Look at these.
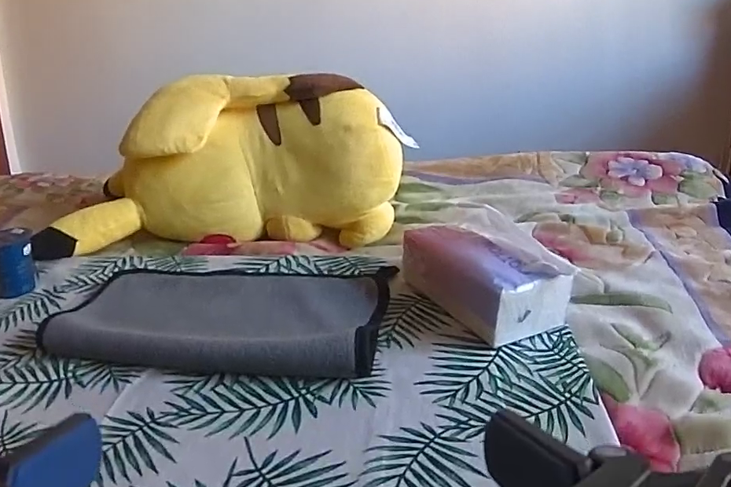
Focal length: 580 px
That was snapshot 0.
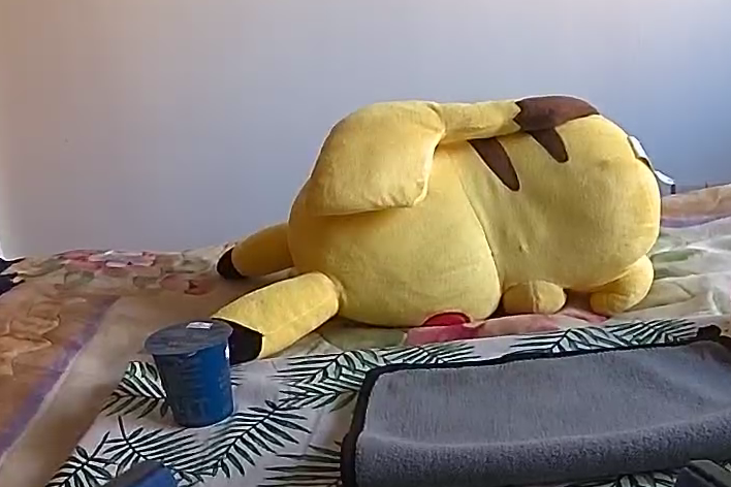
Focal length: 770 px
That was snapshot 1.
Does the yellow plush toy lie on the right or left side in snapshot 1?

right

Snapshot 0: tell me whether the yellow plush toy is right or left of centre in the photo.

left

